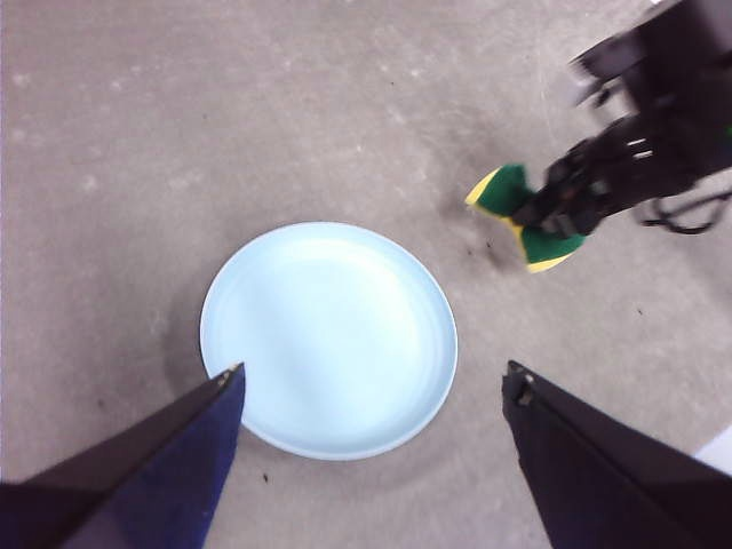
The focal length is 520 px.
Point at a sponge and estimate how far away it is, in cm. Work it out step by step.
Location: (501, 193)
Endpoints: (487, 176), (561, 261)
Size in pixels = √((561 − 487)² + (261 − 176)²) = 113 px
Actual size ≈ 10.0 cm
Distance from the camera = focal length × actual size ÷ size in pixels = 520 × 10.0 ÷ 113 = 46.0 cm
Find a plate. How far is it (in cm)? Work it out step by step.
Location: (339, 325)
Endpoints: (258, 237), (403, 443)
Size in pixels = √((403 − 258)² + (443 − 237)²) = 252 px
Actual size ≈ 20.0 cm
Distance from the camera = focal length × actual size ÷ size in pixels = 520 × 20.0 ÷ 252 = 41.3 cm
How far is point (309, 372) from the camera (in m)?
0.402
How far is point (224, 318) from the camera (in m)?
0.402
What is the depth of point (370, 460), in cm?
38.3
